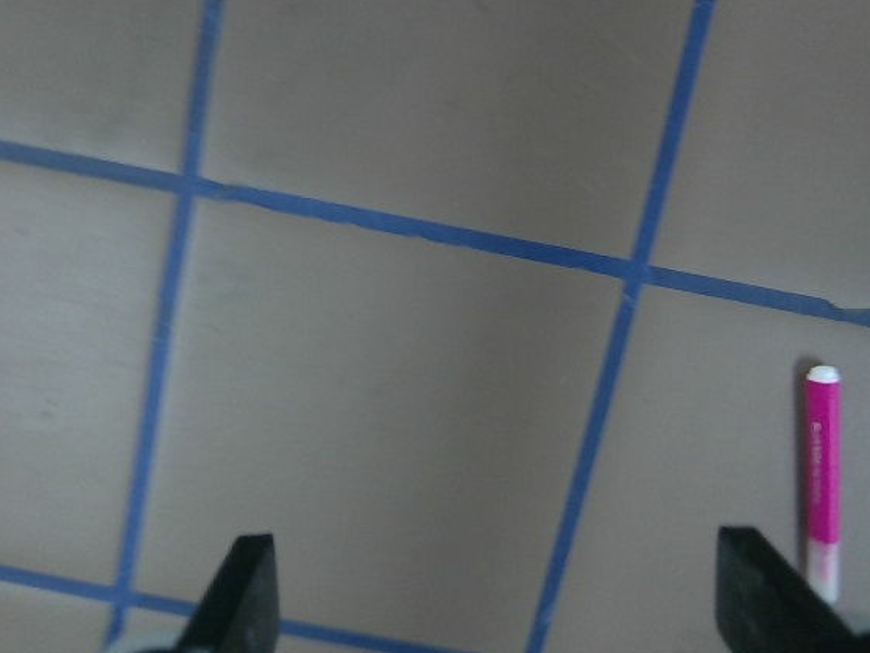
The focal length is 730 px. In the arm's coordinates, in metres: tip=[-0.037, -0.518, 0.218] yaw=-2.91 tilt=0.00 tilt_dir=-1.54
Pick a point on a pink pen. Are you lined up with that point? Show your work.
Pink pen: pixel (820, 381)
Spot straight below the gripper: (461, 349)
Gap right in the image ≈ 0.193 m
Gap up in the image ≈ -0.021 m
Image right, in the arm's axes = (cos(yaw), sin(yaw)) = (cos(-2.91), sin(-2.91)) = (-0.973, -0.230)
Image up, in the arm's axes = (-sin(yaw), cos(yaw)) = (0.230, -0.973)
Move = gap right × image right + gap up × image up = 0.193 × (-0.973, -0.230) + (-0.021) × (0.230, -0.973) = (-0.193, -0.024) m
New position = tip + move = (-0.037, -0.518) + (-0.193, -0.024) = (-0.230, -0.542) m
Distance to move = √((-0.193)² + (-0.024)²) = 0.194 m
Lined up (within 0.02 m)? 0.194 ≥ 0.02, so no
